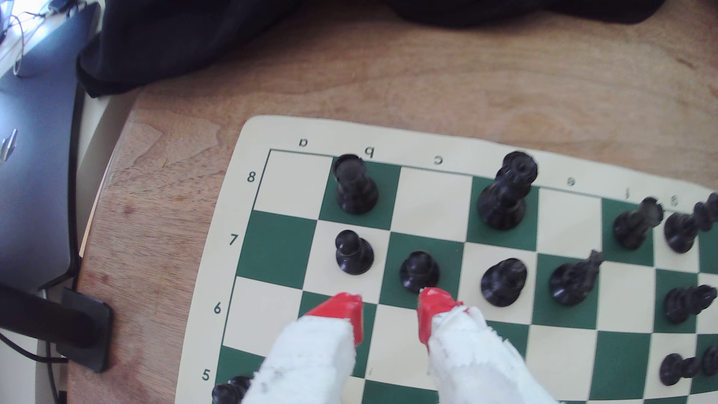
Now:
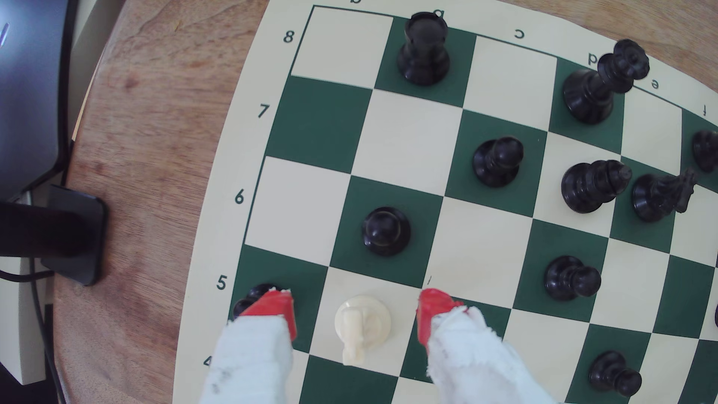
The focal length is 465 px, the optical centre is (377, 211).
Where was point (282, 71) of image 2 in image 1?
[247, 206]
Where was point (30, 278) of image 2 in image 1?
[47, 360]
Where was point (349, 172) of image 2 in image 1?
[301, 288]
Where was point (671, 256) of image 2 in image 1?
[599, 331]
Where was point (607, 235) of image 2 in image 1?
[528, 322]
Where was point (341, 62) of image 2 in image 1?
[292, 198]
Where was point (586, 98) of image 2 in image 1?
[495, 208]
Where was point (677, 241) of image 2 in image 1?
[603, 317]
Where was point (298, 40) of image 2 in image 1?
[259, 180]
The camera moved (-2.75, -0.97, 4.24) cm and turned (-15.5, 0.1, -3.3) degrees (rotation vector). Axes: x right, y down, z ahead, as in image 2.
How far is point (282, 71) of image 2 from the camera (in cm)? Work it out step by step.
In image 1: (247, 206)
Lens distortion: too large to triangulate
Depth ≈ 18.9 cm
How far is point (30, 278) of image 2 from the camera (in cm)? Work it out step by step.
In image 1: (47, 360)
Lens distortion: too large to triangulate
Depth ≈ 17.3 cm
